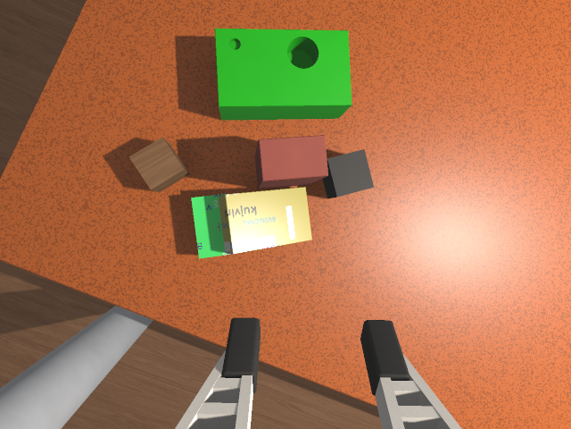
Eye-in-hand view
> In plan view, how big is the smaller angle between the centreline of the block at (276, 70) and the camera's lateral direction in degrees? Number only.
3
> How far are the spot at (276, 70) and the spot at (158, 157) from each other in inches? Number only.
5.7
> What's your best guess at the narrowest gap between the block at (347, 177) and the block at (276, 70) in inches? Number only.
1.8
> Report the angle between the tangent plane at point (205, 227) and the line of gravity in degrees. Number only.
90
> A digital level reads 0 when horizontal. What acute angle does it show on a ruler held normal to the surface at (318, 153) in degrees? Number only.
90
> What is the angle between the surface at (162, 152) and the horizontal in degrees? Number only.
0
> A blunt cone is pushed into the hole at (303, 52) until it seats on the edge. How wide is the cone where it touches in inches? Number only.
1.3
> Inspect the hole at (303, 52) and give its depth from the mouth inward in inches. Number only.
1.1
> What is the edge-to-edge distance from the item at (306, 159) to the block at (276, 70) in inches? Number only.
1.5
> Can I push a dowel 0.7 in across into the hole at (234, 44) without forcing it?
No
